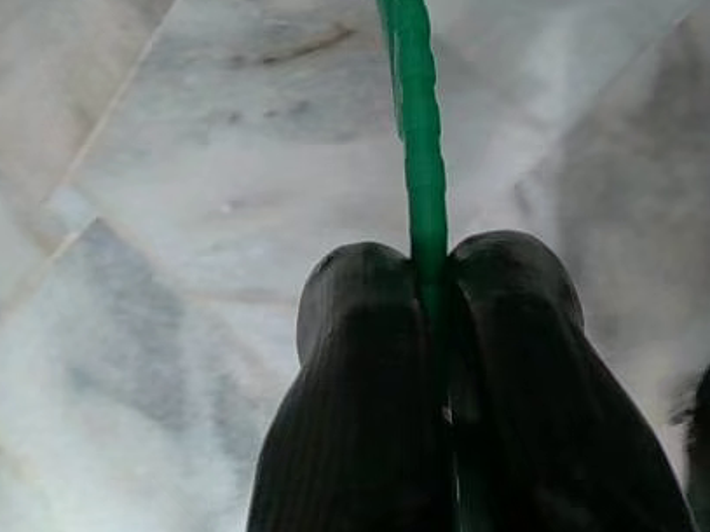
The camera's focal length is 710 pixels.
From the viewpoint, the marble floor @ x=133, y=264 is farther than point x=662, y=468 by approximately 55 cm.
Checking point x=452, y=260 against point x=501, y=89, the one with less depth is point x=452, y=260.
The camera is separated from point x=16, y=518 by 63 cm.
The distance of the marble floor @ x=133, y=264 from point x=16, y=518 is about 24 cm.
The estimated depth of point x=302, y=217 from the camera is 60 cm.
